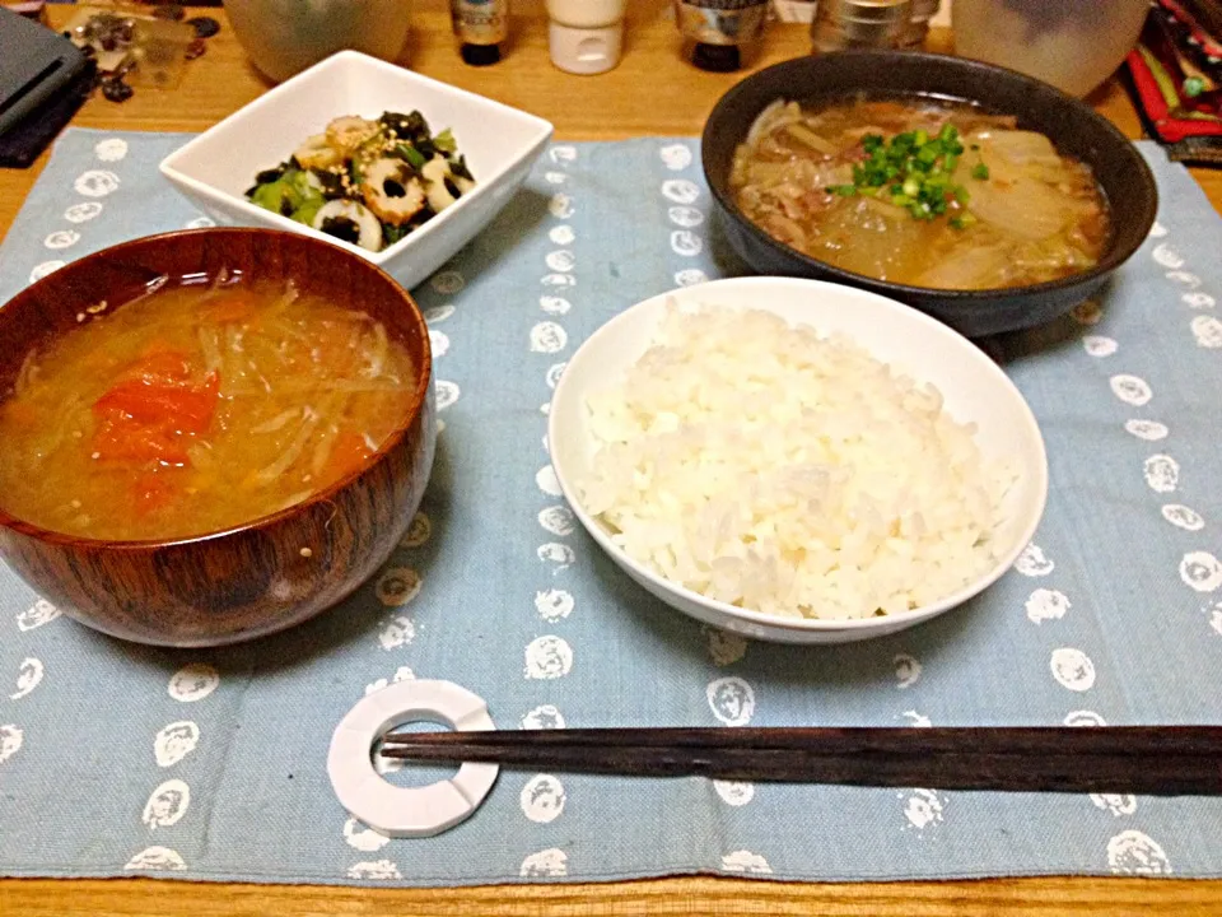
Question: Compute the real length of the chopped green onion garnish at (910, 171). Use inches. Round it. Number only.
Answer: 2

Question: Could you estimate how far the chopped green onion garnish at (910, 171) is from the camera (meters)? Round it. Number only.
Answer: 0.41

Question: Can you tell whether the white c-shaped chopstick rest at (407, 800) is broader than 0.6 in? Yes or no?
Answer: yes

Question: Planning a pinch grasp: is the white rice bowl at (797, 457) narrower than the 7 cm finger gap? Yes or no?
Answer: no

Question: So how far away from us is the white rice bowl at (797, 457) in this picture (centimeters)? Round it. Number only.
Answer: 33

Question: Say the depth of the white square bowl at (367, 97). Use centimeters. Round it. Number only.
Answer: 46

